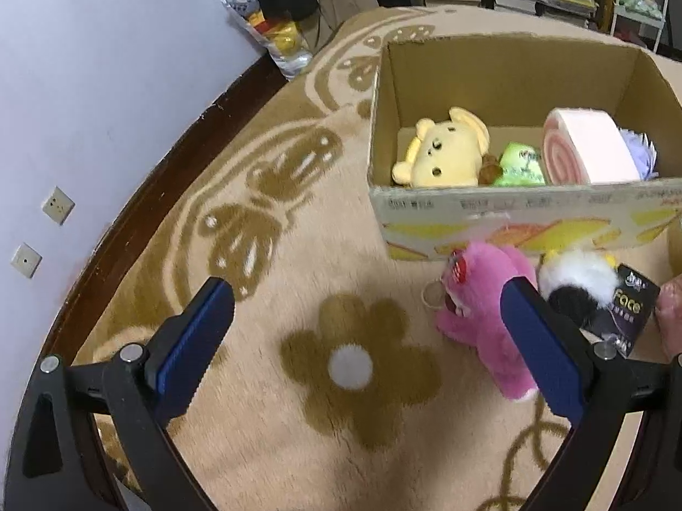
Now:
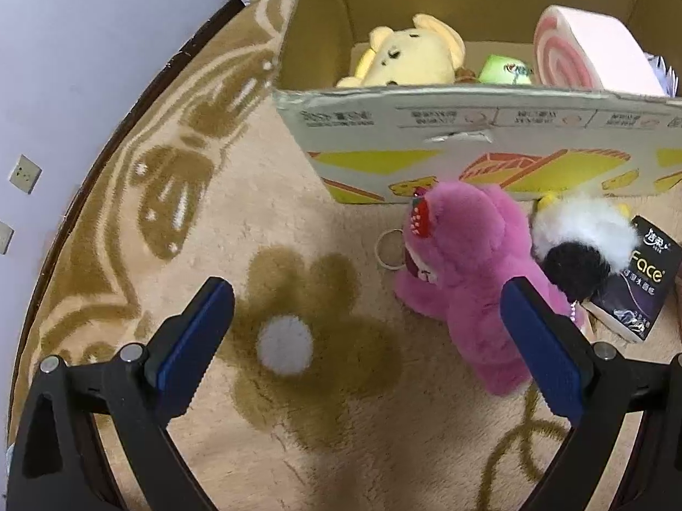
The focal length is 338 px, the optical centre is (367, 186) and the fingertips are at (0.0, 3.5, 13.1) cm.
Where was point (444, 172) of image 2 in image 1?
[475, 237]
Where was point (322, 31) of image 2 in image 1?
[386, 129]
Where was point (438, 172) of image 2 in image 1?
[471, 237]
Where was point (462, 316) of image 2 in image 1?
[488, 340]
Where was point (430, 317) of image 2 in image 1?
[463, 342]
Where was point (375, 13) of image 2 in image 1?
[419, 106]
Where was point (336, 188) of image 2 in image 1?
[394, 249]
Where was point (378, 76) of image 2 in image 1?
[426, 164]
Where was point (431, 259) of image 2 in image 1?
[466, 299]
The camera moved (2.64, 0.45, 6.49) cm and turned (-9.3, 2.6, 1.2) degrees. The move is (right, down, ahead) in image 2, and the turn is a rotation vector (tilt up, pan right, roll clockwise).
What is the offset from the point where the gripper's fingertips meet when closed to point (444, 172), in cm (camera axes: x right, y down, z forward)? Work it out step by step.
Same point in image 1: (475, 237)
Lens distortion: too large to triangulate
Estimated depth ≈ 16.1 cm
Right of the camera = (x − centre x) × depth / focal length = (444 − 367) × 16.1 / 338 = 3.7 cm
Down from the camera = (y − centre y) × depth / focal length = (172 − 186) × 16.1 / 338 = -0.7 cm
From the fingertips = (right, down, depth) − fingertips = (3.7, -0.7, 16.1) − (0.0, 3.5, 13.1) = (3.7, -4.2, 3.0) cm
Would closing now pinch that exact spot? no
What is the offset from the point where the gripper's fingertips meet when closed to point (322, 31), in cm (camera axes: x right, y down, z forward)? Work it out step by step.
Same point in image 1: (386, 129)
Lens distortion: too large to triangulate
Estimated depth ≈ 17.5 cm
Right of the camera ≈ -2.6 cm
Down from the camera ≈ -8.7 cm
From the fingertips = (right, down, depth) − fingertips = (-2.6, -8.7, 17.5) − (0.0, 3.5, 13.1) = (-2.6, -12.2, 4.4) cm
Would closing now pinch that exact spot? no
